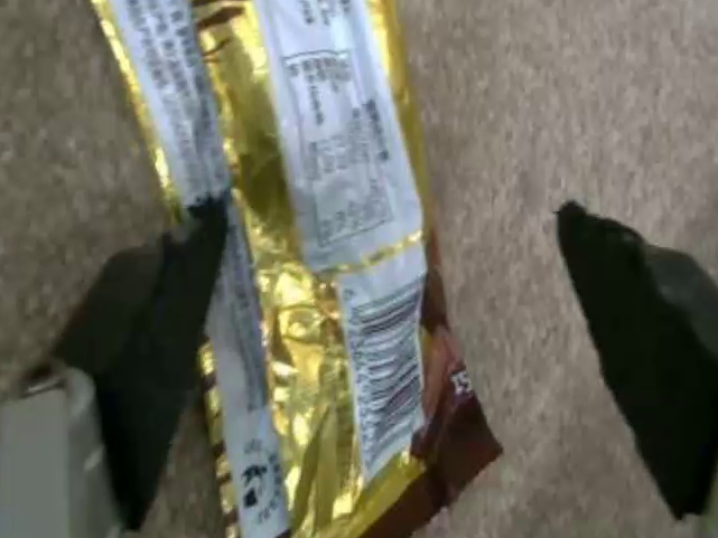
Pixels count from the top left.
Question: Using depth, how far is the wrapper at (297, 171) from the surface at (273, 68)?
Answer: 1.8 centimeters.

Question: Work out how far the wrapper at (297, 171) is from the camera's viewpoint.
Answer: 12.2 centimeters.

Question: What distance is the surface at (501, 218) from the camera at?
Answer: 16.8 centimeters.

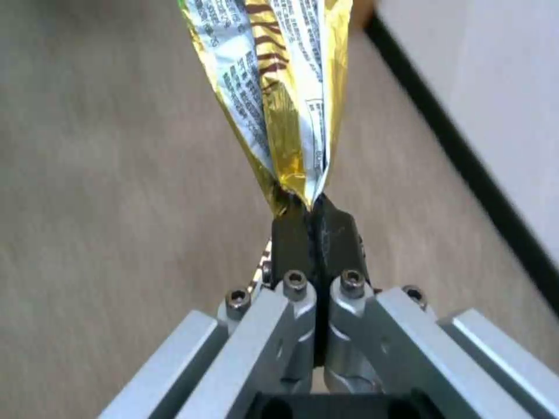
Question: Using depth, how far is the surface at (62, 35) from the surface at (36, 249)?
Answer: 26.2 centimeters.

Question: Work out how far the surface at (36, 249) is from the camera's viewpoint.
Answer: 28.4 centimeters.

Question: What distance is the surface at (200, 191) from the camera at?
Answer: 38.4 centimeters.

